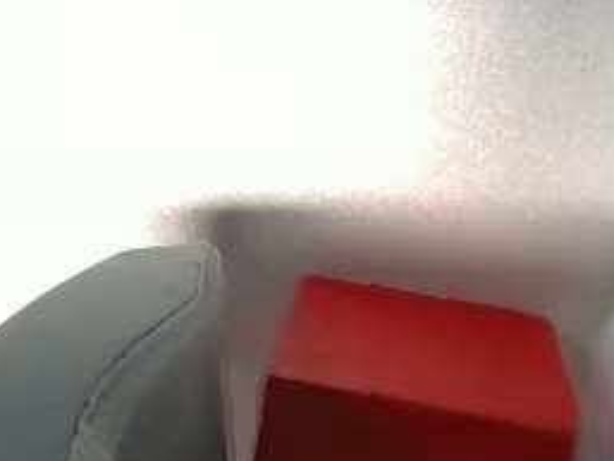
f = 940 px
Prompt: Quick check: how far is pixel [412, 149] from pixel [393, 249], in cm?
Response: 1.6 cm

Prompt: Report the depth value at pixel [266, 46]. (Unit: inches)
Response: 5.7 in

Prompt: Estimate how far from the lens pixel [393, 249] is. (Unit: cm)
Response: 15.1 cm

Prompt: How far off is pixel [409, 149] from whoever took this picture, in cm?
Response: 14.6 cm

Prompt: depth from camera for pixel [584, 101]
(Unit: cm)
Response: 13.9 cm

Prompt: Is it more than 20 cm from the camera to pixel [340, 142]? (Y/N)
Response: N

